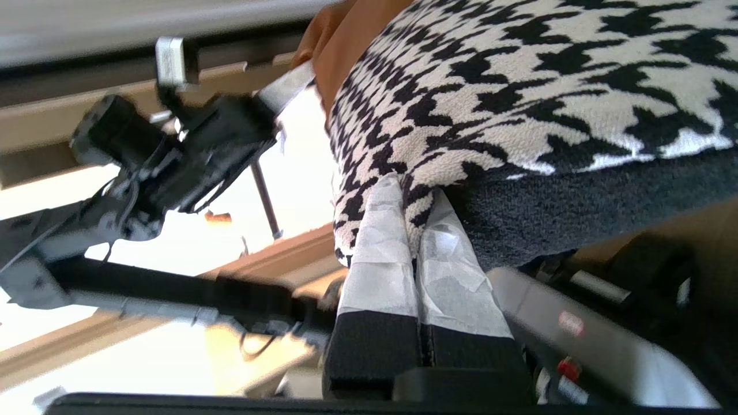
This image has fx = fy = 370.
Q: Distance from camera to the point at (191, 24) minus distance to the point at (47, 30): what is it? In cm, please.
A: 8.8
Q: Between the point at (696, 284) and the point at (598, 335), which is nearer the lens?
A: point at (598, 335)
Q: Range to the point at (567, 324)? In cm, please.
A: 49.0
Q: How far from the camera would you say the point at (264, 59) is? In cm, please.
A: 66.7
Q: What distance separates the point at (278, 38) from the camera? In cm, please.
A: 64.0
Q: How much distance lies between the point at (264, 59) and the point at (191, 24), point to point? In cm, please.
A: 17.5
